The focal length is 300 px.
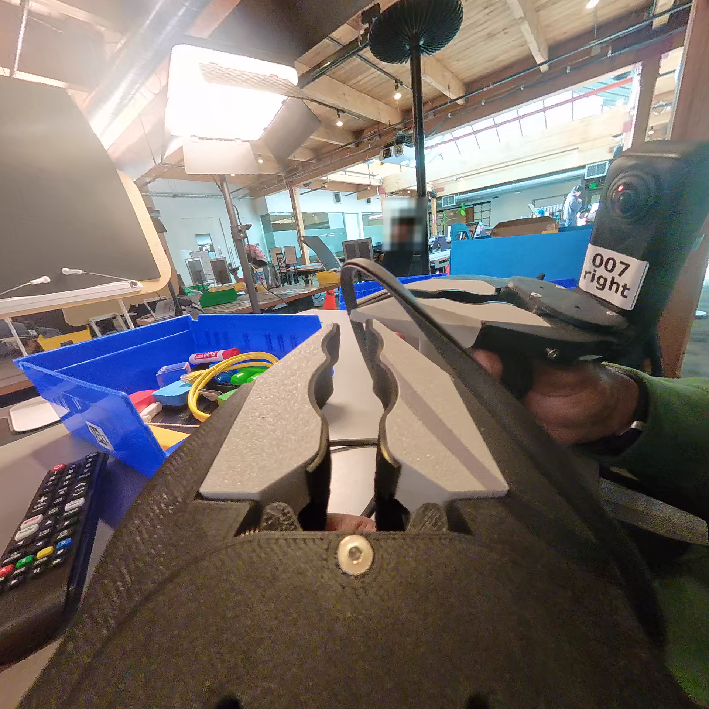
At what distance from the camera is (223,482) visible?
0.07 m

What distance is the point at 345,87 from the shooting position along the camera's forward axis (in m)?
4.62

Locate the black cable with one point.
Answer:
[426,327]

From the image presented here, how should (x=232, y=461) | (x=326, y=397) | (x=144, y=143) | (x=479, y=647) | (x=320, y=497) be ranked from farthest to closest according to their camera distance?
(x=144, y=143)
(x=320, y=497)
(x=326, y=397)
(x=232, y=461)
(x=479, y=647)

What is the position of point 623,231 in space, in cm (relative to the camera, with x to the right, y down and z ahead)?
(14.7, -6.7, 16.2)

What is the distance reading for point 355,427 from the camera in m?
0.30

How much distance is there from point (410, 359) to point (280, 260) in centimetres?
490.2

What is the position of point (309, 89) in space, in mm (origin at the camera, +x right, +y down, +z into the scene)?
(-624, -3689, 4136)

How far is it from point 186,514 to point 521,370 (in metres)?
0.16

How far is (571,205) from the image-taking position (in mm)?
4792

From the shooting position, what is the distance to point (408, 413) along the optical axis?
83 millimetres

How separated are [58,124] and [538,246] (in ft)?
3.37

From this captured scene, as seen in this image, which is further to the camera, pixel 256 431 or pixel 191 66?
pixel 191 66

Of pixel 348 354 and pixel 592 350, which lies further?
pixel 348 354

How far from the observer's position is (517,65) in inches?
175.45

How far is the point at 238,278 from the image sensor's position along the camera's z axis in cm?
381.2

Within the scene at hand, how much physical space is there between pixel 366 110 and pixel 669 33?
3886 millimetres

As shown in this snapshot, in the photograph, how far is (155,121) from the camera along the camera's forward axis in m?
3.67
